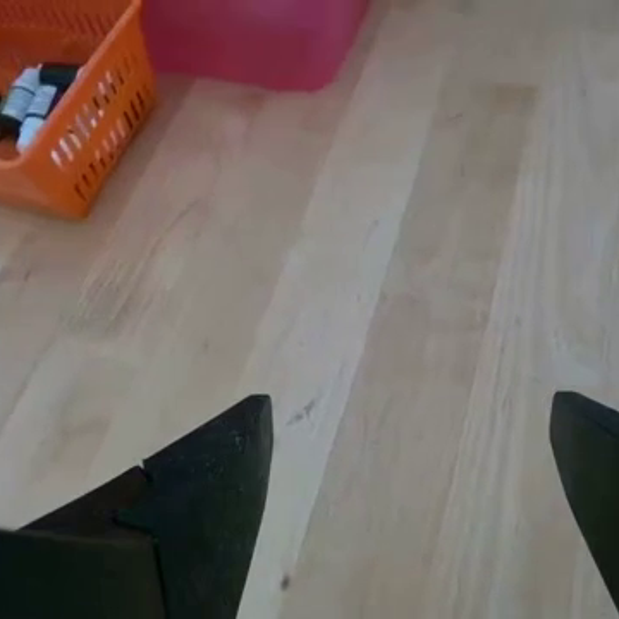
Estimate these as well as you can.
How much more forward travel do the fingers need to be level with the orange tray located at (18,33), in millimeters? That'd be 251 millimetres.
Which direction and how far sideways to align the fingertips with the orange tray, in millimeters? About 203 millimetres to the left, I think.
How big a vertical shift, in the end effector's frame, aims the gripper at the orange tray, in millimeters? 99 millimetres up in the tool frame.
